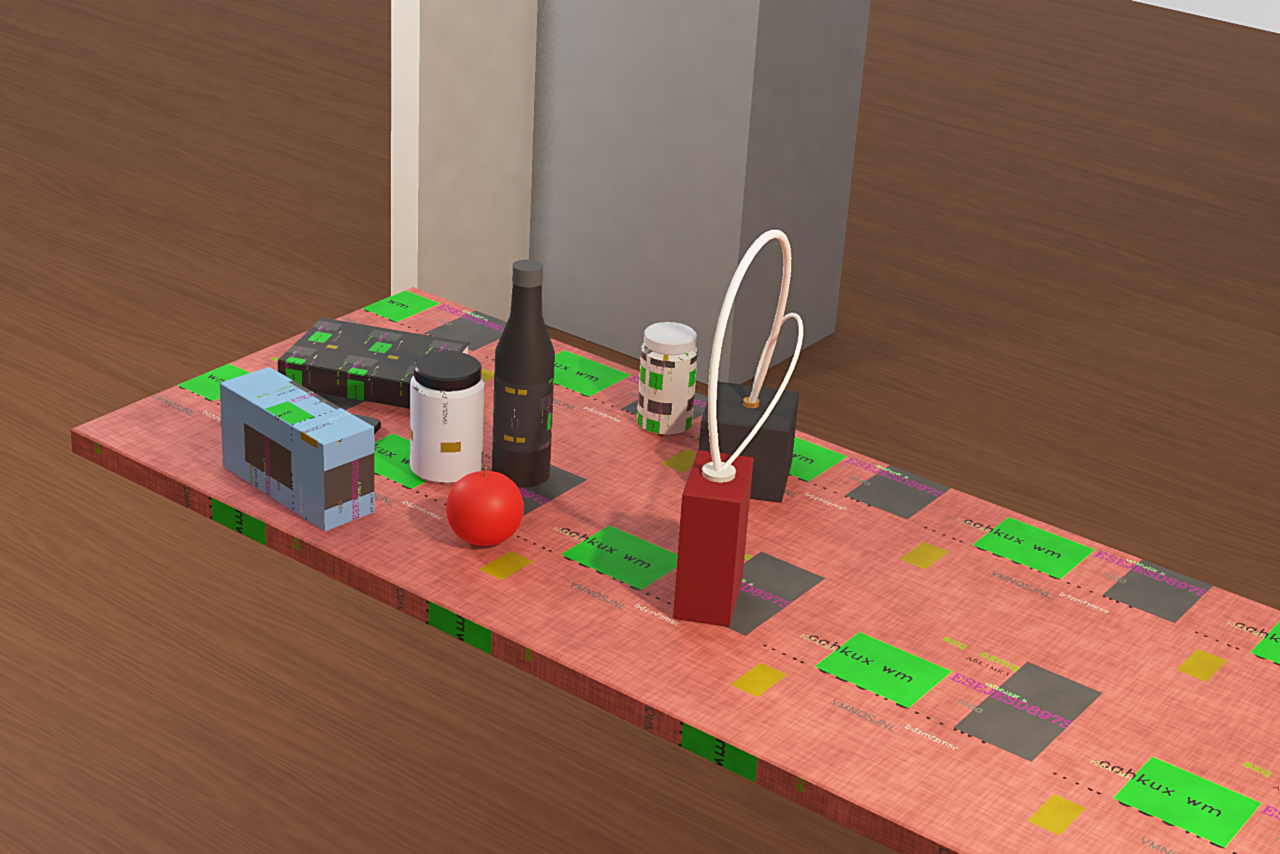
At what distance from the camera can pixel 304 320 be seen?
12.892 feet

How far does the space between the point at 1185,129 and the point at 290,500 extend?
3.76 metres

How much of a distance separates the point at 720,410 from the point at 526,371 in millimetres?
204

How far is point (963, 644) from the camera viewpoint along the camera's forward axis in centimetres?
188.8

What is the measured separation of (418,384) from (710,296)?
1.68 m

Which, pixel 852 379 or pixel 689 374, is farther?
pixel 852 379

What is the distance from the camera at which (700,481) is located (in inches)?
73.17

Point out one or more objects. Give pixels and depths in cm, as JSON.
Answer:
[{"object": "bottle", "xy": [524, 384], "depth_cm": 205.3}, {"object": "book", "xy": [360, 360], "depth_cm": 227.8}]

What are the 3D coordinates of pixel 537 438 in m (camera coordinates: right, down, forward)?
(-0.103, 0.012, 2.085)

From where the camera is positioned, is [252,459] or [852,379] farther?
[852,379]

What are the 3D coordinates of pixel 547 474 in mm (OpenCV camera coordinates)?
(-94, 49, 2119)

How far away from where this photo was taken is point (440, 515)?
6.710 feet

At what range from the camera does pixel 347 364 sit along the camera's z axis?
226.7 cm

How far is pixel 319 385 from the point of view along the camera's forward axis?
7.439 ft

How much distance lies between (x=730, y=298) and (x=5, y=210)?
2927 mm

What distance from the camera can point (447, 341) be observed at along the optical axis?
2335 mm

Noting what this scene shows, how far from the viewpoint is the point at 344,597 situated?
3.06m

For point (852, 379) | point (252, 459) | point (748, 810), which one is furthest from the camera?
point (852, 379)
